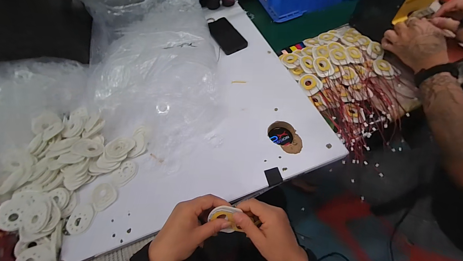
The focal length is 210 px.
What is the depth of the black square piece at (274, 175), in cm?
42.5
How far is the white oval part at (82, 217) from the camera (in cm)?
41.2
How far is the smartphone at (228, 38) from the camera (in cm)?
64.7
